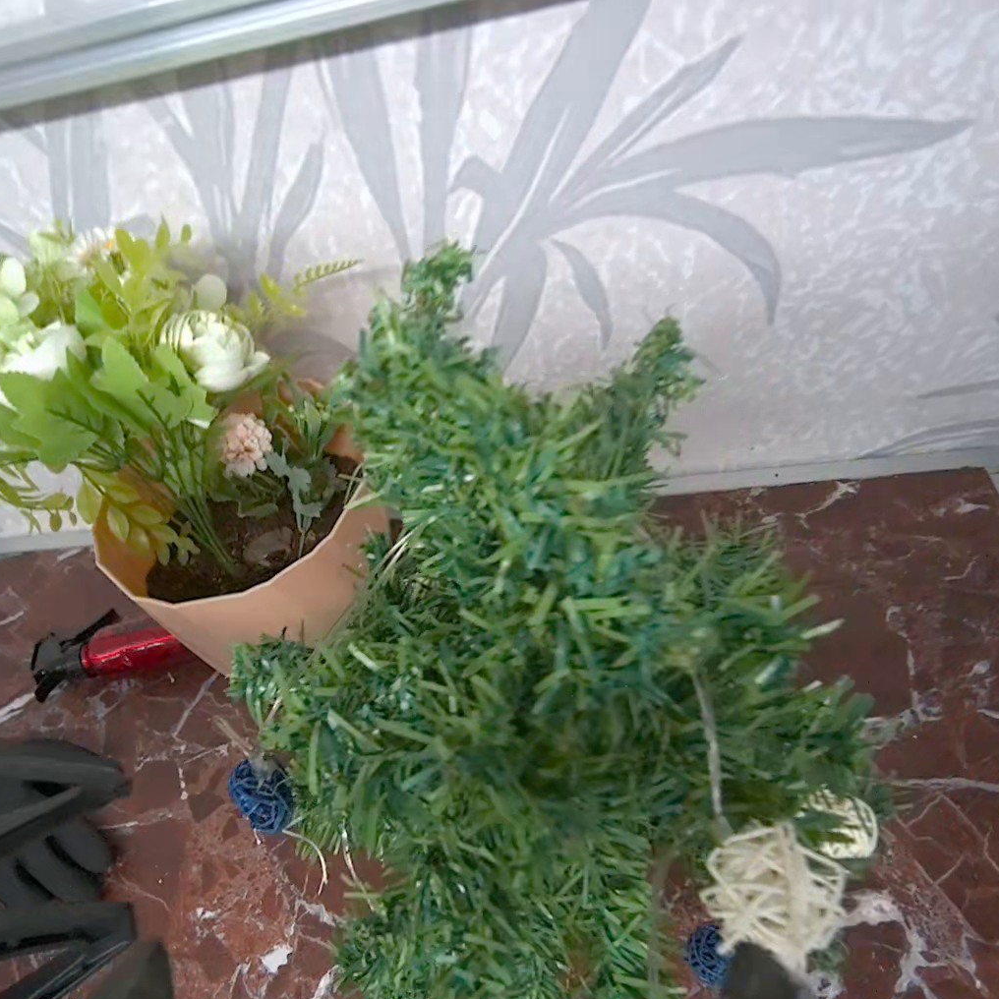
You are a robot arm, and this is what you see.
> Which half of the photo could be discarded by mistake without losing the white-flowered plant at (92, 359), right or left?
right
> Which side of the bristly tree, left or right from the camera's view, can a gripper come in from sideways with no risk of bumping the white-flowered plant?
right
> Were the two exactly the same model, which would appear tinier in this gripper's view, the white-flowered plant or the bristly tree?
the white-flowered plant
